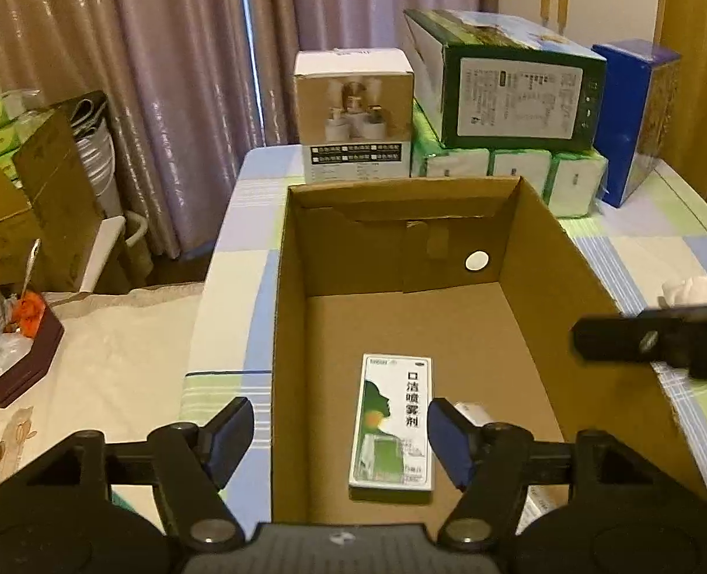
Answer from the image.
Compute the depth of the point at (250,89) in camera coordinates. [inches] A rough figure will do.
54 inches
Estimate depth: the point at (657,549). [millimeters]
45 millimeters
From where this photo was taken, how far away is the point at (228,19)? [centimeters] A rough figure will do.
120 centimeters
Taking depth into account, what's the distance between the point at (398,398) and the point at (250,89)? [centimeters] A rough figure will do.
136 centimeters
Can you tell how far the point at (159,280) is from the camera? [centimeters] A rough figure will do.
160 centimeters
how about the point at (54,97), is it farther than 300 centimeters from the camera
no
